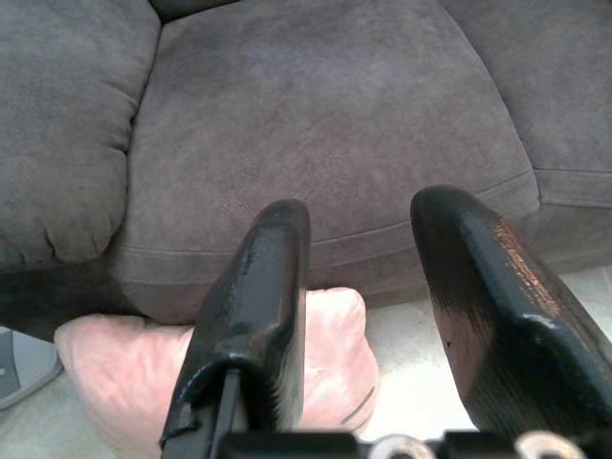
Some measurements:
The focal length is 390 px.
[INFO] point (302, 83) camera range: 0.46 m
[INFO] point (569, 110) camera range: 0.44 m
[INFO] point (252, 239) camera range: 0.07 m
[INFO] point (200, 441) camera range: 0.06 m
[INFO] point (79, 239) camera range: 0.35 m
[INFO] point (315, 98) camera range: 0.45 m
